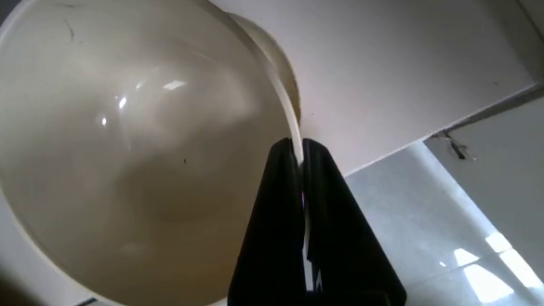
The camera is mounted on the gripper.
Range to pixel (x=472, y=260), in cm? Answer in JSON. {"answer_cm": 56.2}
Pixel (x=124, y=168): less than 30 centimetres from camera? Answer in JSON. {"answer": true}
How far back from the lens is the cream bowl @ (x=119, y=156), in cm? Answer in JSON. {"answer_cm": 19.4}
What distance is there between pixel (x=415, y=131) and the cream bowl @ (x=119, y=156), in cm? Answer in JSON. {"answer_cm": 20.2}
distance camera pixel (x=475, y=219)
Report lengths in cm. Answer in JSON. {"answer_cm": 56.3}
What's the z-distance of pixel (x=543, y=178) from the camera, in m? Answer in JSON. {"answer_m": 0.255}
